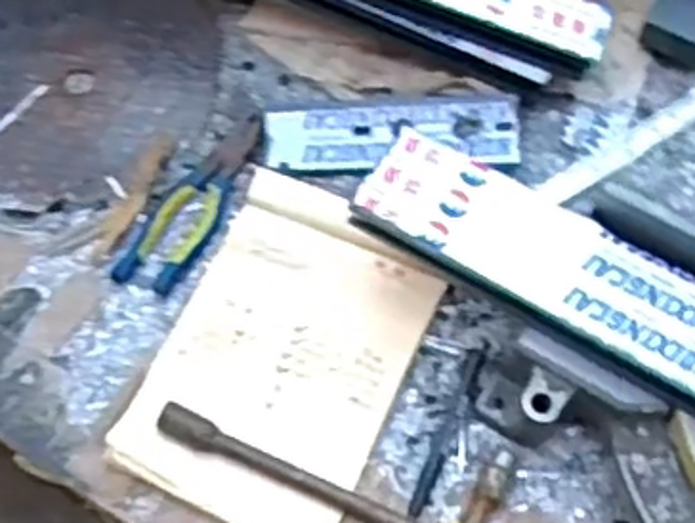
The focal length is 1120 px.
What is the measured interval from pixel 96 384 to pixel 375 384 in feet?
0.696

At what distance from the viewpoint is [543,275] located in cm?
77.6

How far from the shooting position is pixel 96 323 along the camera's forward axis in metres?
0.877

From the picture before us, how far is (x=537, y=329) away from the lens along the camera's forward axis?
784 mm

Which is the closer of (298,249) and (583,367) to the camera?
(583,367)

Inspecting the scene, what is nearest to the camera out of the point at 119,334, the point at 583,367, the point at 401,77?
the point at 583,367

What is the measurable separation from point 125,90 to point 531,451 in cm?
45.9

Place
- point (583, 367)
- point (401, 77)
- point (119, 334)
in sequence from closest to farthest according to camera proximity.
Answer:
point (583, 367) < point (119, 334) < point (401, 77)

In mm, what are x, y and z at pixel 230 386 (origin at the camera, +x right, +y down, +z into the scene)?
(-88, 94, 841)

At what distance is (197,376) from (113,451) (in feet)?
0.275

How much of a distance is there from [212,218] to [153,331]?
10.5 centimetres

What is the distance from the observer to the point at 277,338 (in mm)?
856

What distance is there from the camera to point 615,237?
793 mm

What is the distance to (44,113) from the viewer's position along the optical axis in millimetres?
960

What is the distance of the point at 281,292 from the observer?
2.840 feet

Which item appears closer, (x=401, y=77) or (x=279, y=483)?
(x=279, y=483)

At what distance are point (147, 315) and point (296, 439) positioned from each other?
0.159m

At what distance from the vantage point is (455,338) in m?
0.862

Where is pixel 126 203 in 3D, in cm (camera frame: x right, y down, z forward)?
(-18.4, -4.8, 92.5)

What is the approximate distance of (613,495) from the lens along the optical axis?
811mm

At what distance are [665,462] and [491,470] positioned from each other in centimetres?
12.0

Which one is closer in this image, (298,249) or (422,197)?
(422,197)

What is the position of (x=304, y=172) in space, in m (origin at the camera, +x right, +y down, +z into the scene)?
(-0.036, -0.074, 0.930)
